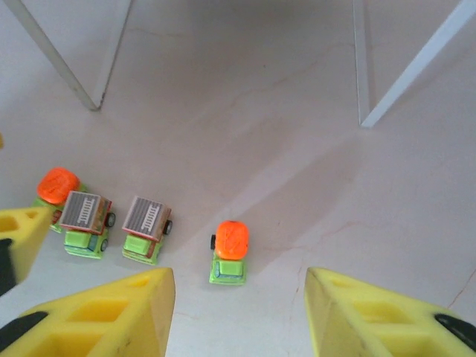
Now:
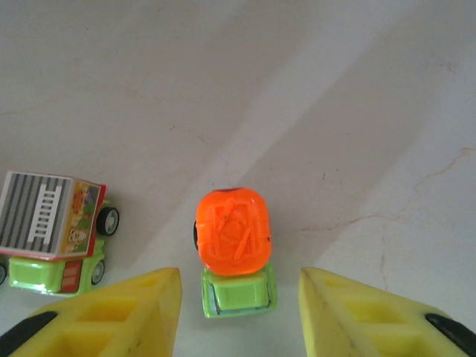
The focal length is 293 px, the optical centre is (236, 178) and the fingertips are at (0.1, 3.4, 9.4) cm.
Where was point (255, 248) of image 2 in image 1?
[240, 248]
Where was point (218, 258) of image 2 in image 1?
[224, 249]
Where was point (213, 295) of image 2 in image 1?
[218, 266]
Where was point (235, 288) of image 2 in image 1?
[228, 264]
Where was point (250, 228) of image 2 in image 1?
[239, 240]
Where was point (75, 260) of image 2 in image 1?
[154, 242]
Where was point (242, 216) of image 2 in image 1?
[237, 234]
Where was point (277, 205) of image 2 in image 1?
[253, 233]
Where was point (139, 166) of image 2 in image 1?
[186, 201]
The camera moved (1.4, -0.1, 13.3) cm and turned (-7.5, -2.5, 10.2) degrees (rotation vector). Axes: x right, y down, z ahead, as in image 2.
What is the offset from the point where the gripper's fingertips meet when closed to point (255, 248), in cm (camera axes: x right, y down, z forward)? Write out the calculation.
Match in image 1: (240, 248)
Lens distortion: small
Without the rotation = (240, 248) rotated by (7.5, 2.5, -10.2) degrees = (261, 206)
Shift in y = 206 - 248 = -42 px
Pixels from centre = 206 - 178 = 28 px
Depth = (focal length * move down - pixels from centre * move ahead) / shift = (293 * (-0.1) - 28 * 13.3) / (-42) = (-29.3 - 372.4) / (-42) = -401.7 / (-42) = 9.6 cm
Right of the camera = (x - centre x) * depth / focal length = (255 - 236) * 9.6 / 293 = 0.6 cm
Down from the camera = (y - centre y) * depth / focal length = (248 - 178) * 9.6 / 293 = 2.3 cm
From the fingertips = (right, down, depth) - fingertips = (0.6, 2.3, 9.6) - (0.1, 3.4, 9.4) = (0.5, -1.1, 0.2) cm
Between the fingers? maybe
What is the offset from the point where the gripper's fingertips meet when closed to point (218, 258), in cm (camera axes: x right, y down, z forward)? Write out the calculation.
Match in image 1: (224, 249)
Lens distortion: small
Without the rotation = (224, 249) rotated by (7.5, 2.5, -10.2) degrees = (246, 209)
Shift in y = 209 - 258 = -49 px
Pixels from centre = 209 - 178 = 31 px
Depth = (focal length * move down - pixels from centre * move ahead) / shift = (293 * (-0.1) - 31 * 13.3) / (-49) = (-29.3 - 412.3) / (-49) = -441.6 / (-49) = 9.0 cm
Right of the camera = (x - centre x) * depth / focal length = (218 - 236) * 9.0 / 293 = -0.6 cm
Down from the camera = (y - centre y) * depth / focal length = (258 - 178) * 9.0 / 293 = 2.5 cm
From the fingertips = (right, down, depth) - fingertips = (-0.6, 2.5, 9.0) - (0.1, 3.4, 9.4) = (-0.7, -0.9, -0.4) cm
Between the fingers? yes
